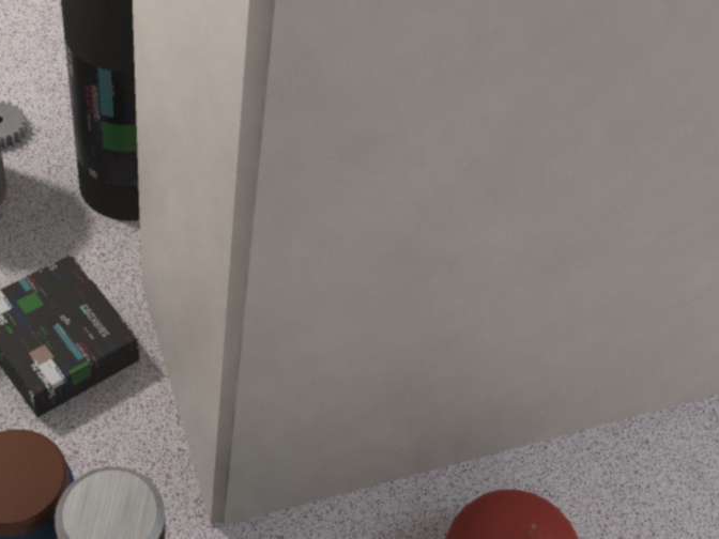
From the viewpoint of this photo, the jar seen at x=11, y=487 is 568 mm away.
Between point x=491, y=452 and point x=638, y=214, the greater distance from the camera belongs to point x=491, y=452.
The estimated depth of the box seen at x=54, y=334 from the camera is 705 mm.
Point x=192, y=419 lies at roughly 662 mm from the camera.
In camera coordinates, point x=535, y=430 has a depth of 722 mm.
